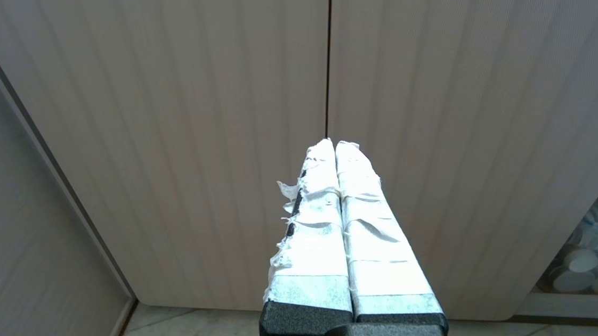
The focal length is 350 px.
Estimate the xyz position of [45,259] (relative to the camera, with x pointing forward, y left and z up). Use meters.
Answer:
(0.566, 0.413, -0.150)

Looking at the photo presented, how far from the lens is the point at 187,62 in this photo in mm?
416

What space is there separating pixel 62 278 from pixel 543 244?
83.6cm

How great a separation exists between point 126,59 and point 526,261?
0.719 m

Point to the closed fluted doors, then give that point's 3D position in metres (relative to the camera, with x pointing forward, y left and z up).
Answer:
[443,111], at (0.440, -0.184, 0.072)

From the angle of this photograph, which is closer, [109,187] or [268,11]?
[268,11]

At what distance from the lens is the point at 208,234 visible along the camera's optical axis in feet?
1.998

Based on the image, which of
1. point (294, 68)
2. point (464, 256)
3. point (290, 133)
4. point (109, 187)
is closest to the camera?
point (294, 68)

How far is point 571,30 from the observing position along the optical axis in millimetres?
371

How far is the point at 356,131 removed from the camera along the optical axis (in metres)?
0.466

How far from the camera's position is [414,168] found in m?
0.500

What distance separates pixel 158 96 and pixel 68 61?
10.8cm

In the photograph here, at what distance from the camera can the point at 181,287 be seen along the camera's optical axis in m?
0.714

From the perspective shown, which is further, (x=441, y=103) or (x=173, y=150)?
(x=173, y=150)

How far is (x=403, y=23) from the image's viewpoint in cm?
37.7

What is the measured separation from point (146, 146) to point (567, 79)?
21.50 inches

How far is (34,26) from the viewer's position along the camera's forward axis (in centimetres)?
39.8

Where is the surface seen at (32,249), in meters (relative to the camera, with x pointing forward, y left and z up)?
(0.540, 0.414, -0.127)
